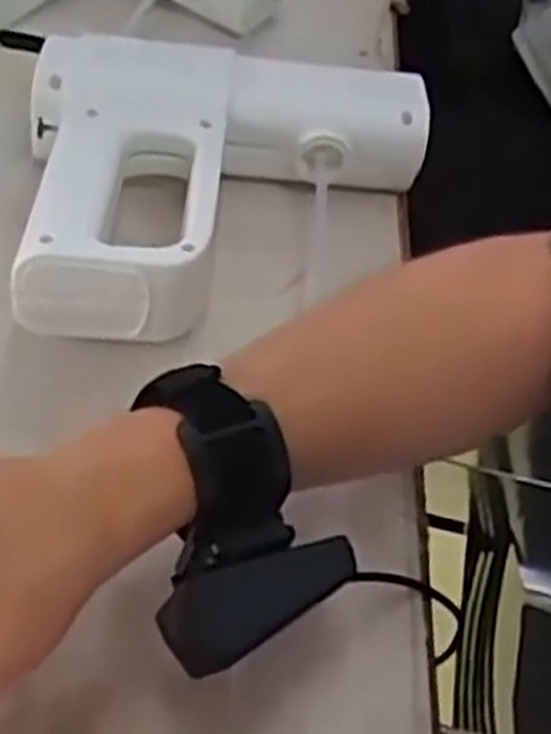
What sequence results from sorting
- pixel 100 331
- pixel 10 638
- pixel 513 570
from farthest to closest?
pixel 513 570
pixel 100 331
pixel 10 638

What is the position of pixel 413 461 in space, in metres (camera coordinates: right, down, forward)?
(0.056, 0.038, 0.411)

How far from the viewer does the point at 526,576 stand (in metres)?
1.25

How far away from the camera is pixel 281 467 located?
0.35 m

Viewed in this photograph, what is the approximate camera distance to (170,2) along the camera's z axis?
0.63 meters

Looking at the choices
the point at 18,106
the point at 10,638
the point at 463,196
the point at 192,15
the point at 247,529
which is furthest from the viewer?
the point at 463,196

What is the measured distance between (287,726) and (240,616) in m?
0.06

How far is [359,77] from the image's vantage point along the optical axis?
52.2cm

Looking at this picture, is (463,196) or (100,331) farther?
(463,196)

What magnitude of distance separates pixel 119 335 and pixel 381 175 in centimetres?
18.3

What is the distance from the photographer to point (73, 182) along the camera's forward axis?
0.49m

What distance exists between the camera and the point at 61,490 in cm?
30.1

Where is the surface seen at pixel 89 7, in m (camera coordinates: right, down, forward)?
(-0.123, -0.238, 0.638)

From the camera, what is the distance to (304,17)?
2.156 feet

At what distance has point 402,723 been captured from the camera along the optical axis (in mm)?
372

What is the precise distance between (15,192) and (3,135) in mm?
44

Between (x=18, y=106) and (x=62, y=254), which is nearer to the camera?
(x=62, y=254)

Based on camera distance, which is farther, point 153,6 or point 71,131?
point 153,6

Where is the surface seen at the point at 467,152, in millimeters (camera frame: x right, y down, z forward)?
(178, -200, 924)

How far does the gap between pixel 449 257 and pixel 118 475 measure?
0.17m

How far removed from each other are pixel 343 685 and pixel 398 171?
28.3 centimetres

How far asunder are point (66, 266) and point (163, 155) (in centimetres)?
11.3

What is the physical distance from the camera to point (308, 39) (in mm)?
664
